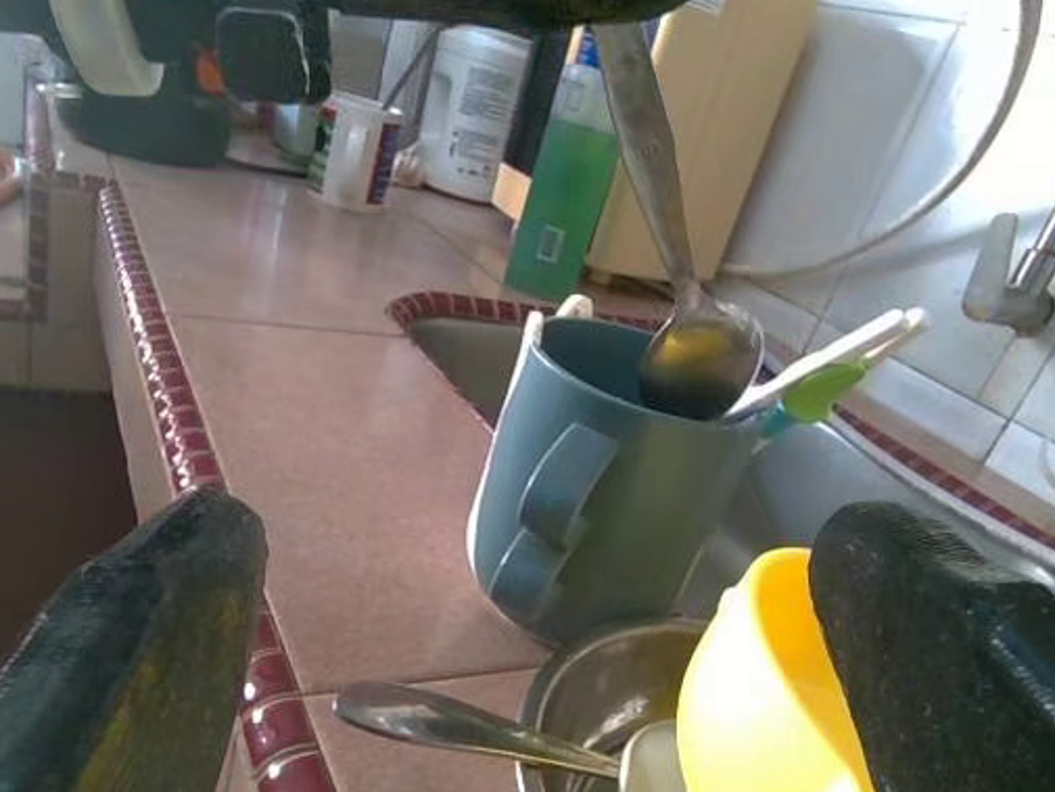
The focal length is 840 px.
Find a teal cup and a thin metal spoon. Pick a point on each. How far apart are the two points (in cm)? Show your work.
Teal cup: at (600, 500), depth ≈ 24.8 cm
Thin metal spoon: at (387, 709), depth ≈ 18.8 cm
Difference in the image plane ≈ 7.3 cm
Depth difference = 24.8 − 18.8 = 6.0 cm
Distance = √(difference in the image plane² + depth difference²) = √(7.3² + 6.0²) = 9.4 cm
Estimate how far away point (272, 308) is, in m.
0.510
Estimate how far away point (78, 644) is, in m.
0.064
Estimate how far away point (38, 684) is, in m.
0.060
